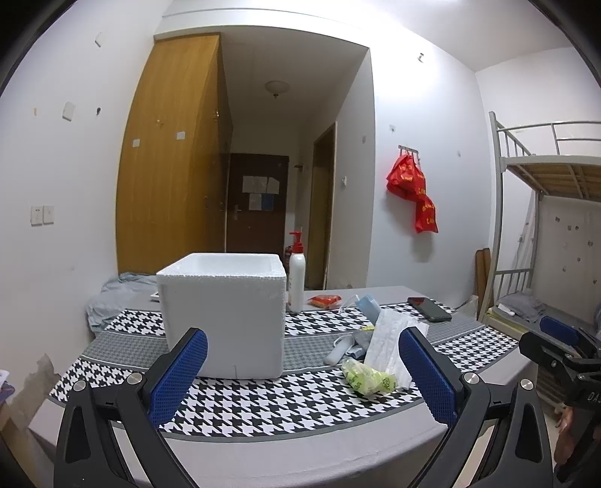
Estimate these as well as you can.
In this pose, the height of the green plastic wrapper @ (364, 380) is 4 centimetres.
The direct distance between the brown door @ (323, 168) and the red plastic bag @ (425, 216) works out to 174 centimetres.
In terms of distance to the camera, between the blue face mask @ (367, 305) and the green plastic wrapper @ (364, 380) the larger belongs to the blue face mask.
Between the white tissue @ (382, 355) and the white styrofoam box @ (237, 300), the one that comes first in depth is the white styrofoam box.
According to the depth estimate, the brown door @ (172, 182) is 130 centimetres from the camera.
